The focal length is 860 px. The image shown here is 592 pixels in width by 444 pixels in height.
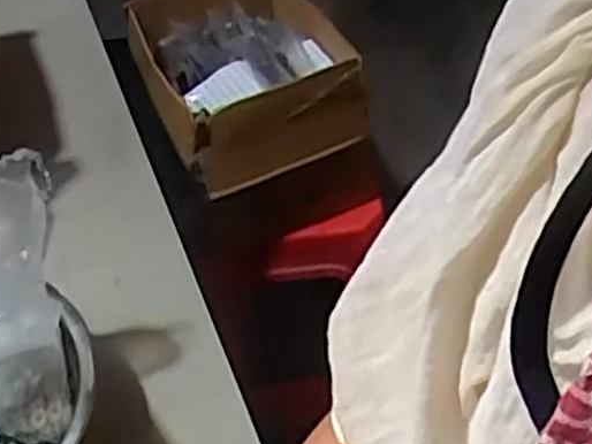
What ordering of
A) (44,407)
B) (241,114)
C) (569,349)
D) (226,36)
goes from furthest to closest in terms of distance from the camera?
(226,36), (241,114), (44,407), (569,349)

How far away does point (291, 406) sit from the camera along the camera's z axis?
1.421 m

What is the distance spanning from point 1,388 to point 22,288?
0.258 feet

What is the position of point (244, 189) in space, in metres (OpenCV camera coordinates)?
(-0.068, -0.043, 1.139)

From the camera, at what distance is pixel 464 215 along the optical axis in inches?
10.56

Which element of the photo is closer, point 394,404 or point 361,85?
point 394,404

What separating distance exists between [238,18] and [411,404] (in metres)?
1.162

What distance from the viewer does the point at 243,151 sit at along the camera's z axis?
109.4 centimetres

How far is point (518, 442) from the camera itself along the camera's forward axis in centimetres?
24.5

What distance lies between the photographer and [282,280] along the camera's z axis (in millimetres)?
1275

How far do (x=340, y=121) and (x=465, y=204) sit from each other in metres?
0.880

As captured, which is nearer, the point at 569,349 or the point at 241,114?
the point at 569,349

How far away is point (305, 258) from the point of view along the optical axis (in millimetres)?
1269

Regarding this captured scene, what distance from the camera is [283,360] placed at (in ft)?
4.470

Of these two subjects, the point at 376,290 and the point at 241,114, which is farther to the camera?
the point at 241,114

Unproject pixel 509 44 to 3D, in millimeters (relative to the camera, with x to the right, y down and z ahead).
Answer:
(69, -58, 282)

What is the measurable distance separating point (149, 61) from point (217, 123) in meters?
0.253

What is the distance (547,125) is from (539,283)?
0.050 meters

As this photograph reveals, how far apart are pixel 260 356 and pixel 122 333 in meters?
0.670

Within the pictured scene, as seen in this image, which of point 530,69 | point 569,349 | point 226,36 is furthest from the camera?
point 226,36

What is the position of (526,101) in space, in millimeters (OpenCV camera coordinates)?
(66, -35, 250)

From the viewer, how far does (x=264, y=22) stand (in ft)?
4.600

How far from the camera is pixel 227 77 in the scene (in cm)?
122.7
